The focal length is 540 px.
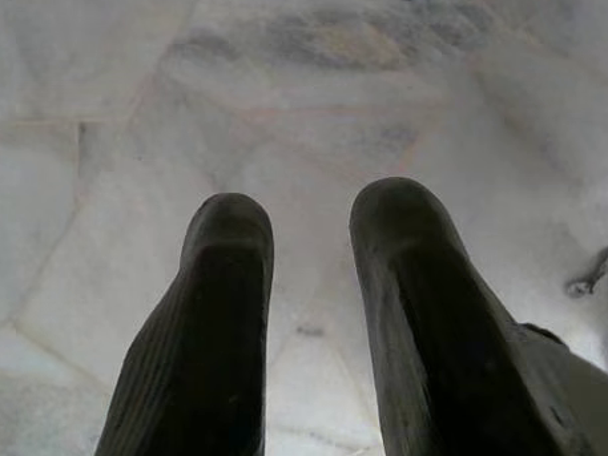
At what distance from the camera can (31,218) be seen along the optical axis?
2.278 feet

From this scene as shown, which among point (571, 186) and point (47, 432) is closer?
point (571, 186)

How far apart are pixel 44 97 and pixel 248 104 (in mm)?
275

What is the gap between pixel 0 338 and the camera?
27.77 inches

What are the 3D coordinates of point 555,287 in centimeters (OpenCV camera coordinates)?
(28.9, 6.9, 63.7)

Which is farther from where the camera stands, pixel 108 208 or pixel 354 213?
pixel 108 208

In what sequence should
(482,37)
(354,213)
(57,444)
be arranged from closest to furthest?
1. (354,213)
2. (482,37)
3. (57,444)

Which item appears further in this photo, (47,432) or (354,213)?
(47,432)

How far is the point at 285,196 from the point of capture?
66.0 centimetres

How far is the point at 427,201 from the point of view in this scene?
0.090 metres

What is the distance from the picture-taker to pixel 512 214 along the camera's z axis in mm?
636

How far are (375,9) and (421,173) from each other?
0.204 m

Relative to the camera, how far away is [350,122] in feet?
2.120

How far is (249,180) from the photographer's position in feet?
2.177

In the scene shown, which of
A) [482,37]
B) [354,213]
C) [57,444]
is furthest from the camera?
[57,444]

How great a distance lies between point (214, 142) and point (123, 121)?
12.5 cm

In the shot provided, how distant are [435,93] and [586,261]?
10.11 inches

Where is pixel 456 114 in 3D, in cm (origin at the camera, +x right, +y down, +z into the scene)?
(18.0, -13.2, 63.4)

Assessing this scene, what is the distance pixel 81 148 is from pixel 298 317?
0.353 meters

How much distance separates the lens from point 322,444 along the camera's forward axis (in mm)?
666

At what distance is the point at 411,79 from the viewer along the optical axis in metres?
0.636

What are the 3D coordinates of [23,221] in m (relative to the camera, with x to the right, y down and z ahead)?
(-0.371, -0.008, 0.695)

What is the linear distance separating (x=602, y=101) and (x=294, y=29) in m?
0.365
